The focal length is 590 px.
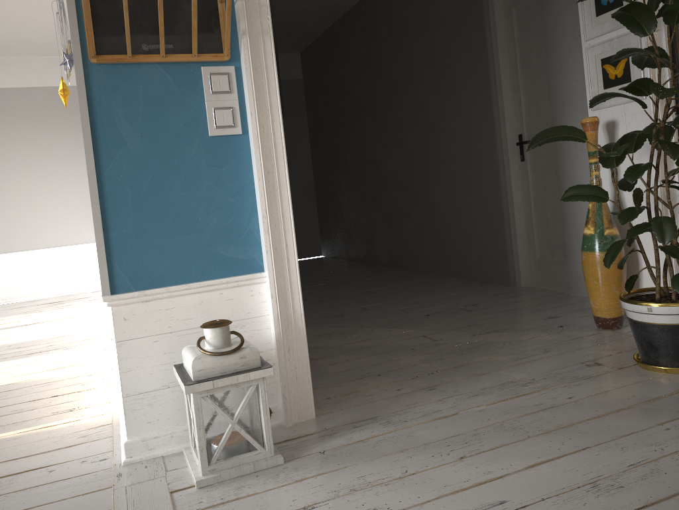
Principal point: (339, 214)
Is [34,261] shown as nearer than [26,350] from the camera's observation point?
No

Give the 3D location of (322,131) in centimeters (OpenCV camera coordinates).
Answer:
(-23, -114, 810)

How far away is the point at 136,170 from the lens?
2.10 m

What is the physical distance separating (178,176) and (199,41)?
1.67 feet

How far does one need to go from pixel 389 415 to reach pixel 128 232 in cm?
118

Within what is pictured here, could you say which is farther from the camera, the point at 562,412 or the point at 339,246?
the point at 339,246

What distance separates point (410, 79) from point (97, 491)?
4.63 m

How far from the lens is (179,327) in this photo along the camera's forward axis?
214 centimetres

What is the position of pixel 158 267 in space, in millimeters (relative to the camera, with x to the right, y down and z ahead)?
(-655, 191, 2118)

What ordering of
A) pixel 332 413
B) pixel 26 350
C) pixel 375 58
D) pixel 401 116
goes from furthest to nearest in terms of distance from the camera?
pixel 375 58 > pixel 401 116 > pixel 26 350 > pixel 332 413

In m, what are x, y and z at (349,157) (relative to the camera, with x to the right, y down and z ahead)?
(0.13, -0.72, 7.31)

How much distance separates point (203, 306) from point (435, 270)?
3780 mm

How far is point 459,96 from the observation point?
195 inches

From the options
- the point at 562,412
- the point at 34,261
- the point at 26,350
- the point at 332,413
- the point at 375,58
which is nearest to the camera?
the point at 562,412

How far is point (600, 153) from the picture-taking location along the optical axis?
2.56 m

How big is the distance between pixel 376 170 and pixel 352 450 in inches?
191

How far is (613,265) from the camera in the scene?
9.89 ft

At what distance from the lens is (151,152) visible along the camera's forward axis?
6.93 ft

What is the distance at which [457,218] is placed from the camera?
5.21m

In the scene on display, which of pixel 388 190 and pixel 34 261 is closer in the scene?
pixel 388 190

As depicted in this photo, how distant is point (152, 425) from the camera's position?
2104 mm

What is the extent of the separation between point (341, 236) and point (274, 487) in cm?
614

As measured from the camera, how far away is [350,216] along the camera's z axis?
296 inches
